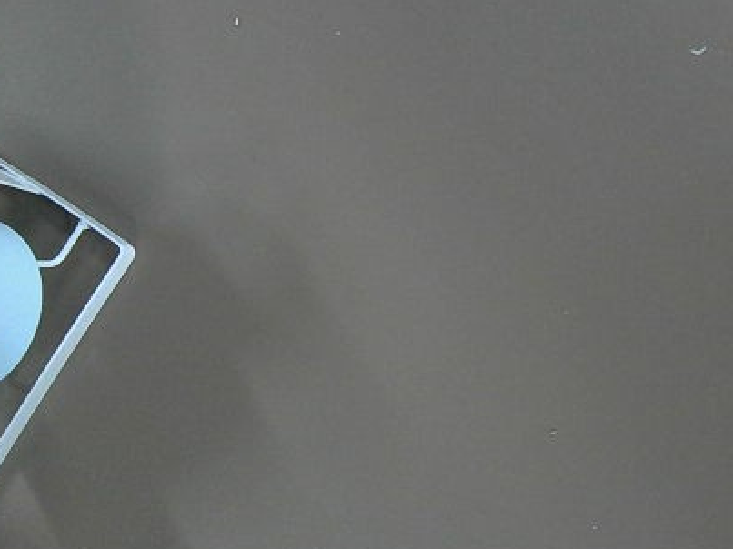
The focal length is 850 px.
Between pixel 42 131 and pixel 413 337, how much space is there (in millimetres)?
221

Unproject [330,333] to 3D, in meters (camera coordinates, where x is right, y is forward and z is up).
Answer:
(-0.018, 0.425, -0.030)

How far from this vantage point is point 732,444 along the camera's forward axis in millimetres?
391

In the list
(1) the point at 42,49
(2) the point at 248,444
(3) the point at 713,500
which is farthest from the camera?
(1) the point at 42,49

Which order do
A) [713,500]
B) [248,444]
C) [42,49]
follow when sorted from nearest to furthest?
[713,500] < [248,444] < [42,49]

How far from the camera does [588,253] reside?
407 mm

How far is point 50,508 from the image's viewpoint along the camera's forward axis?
44.3 cm

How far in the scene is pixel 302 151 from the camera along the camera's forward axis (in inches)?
17.05

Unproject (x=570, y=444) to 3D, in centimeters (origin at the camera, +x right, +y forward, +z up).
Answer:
(9.9, 40.3, -8.2)

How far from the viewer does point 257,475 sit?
427mm

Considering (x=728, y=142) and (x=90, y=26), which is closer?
(x=728, y=142)

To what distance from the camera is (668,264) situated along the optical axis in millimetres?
400

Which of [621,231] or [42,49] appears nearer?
[621,231]

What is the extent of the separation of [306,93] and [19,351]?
18.2 centimetres

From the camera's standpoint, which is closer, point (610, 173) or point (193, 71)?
point (610, 173)

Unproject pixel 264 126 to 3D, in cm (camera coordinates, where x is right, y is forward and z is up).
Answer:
(-5.1, 43.7, 7.5)

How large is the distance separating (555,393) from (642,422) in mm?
44

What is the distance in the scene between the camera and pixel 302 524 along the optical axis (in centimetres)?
42.1

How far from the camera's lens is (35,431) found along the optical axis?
0.447 m

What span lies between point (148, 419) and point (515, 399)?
0.185 metres

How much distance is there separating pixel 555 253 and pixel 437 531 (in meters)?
0.148

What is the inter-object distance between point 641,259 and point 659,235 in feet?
0.048

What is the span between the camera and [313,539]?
16.54 inches
